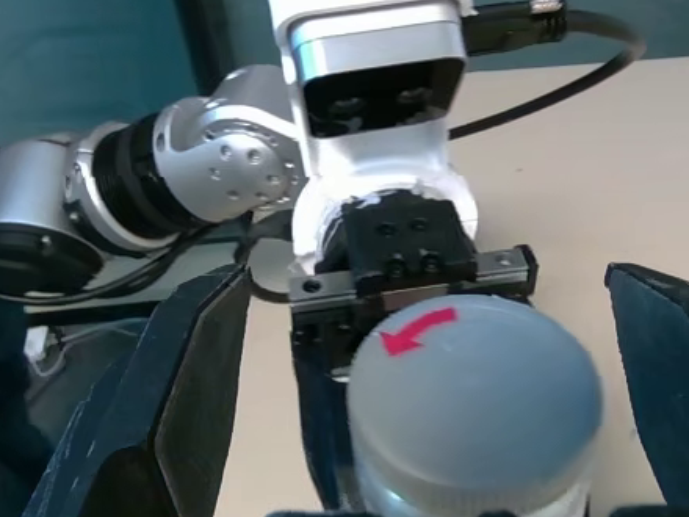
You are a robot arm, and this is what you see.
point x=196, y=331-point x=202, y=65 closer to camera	point x=196, y=331
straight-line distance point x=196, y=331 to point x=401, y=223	0.110 m
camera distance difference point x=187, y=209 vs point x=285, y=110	0.045 m
